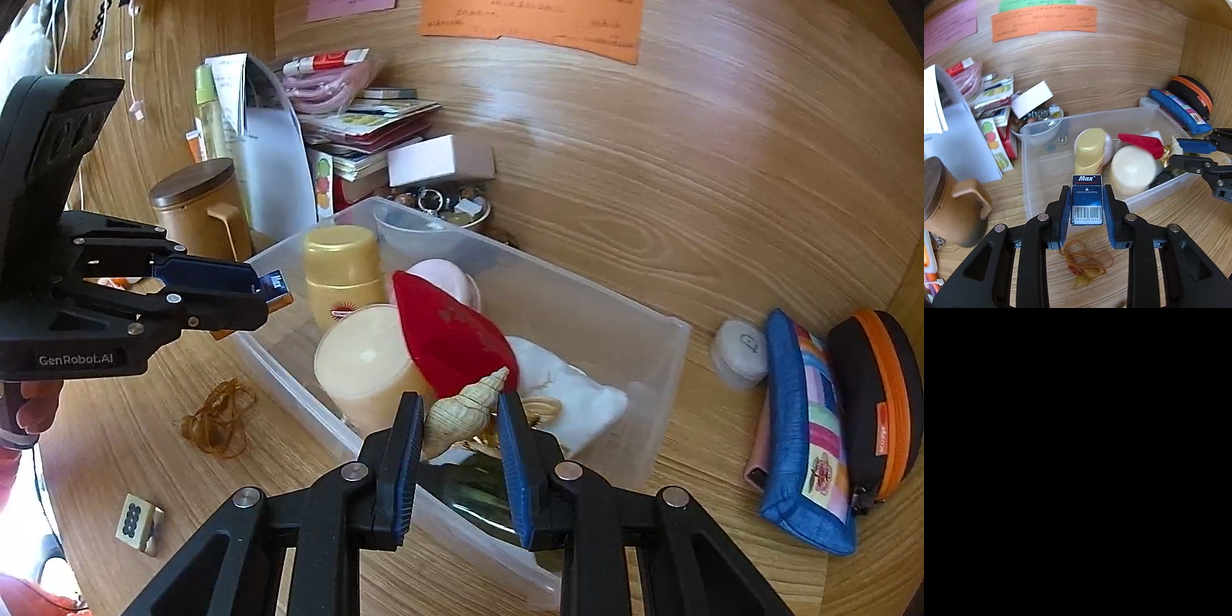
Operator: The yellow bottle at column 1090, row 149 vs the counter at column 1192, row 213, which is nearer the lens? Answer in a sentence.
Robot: Of the yellow bottle at column 1090, row 149 and the counter at column 1192, row 213, the lower depth value goes to the yellow bottle.
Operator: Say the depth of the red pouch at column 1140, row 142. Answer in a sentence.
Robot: The red pouch at column 1140, row 142 appears at a camera distance of 16.0 cm.
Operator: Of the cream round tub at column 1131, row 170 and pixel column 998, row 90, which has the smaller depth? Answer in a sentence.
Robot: The nearer to the camera, of the cream round tub at column 1131, row 170 and pixel column 998, row 90, is the cream round tub at column 1131, row 170.
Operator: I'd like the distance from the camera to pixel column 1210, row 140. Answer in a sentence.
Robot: The camera sees pixel column 1210, row 140 at a depth of 12.4 cm.
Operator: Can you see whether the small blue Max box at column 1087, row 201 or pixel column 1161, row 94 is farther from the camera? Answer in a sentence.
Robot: Given the small blue Max box at column 1087, row 201 and pixel column 1161, row 94, the farther one from the lens is pixel column 1161, row 94.
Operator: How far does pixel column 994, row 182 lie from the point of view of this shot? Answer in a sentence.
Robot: The picture puts pixel column 994, row 182 at a depth of 22.7 cm.
